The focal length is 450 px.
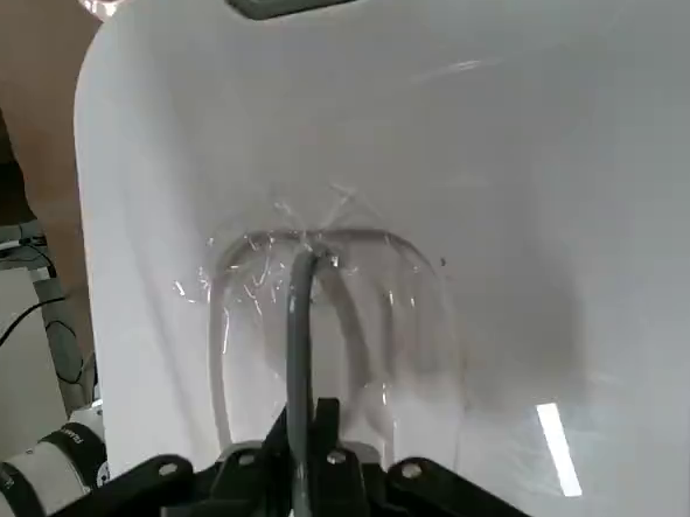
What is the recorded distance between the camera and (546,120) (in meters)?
0.15

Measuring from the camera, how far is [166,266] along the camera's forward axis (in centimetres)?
18.7

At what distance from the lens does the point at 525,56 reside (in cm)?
14.4

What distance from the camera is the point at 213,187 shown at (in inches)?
7.04

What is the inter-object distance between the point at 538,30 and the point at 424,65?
0.04 metres

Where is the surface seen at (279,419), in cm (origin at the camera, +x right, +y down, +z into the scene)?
(-1.9, 4.7, 13.2)

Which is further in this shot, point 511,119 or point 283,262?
point 283,262

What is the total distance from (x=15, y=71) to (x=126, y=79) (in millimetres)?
664

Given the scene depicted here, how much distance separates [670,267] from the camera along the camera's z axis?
14.8cm

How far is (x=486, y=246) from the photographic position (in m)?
0.16

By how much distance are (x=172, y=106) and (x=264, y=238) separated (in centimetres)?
6.3

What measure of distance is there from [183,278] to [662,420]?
186 mm

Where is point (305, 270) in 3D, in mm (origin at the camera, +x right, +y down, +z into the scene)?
(-15, 4, 167)

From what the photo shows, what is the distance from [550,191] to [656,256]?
0.04 meters

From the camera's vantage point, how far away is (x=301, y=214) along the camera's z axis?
0.568 ft

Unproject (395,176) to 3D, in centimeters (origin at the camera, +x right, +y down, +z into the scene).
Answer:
(1.8, -2.9, 16.3)

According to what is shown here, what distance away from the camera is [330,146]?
167 mm

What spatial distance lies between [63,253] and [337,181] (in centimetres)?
71.5

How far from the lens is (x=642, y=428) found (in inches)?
6.30

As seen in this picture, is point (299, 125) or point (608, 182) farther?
point (299, 125)

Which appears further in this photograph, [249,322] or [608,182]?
[249,322]
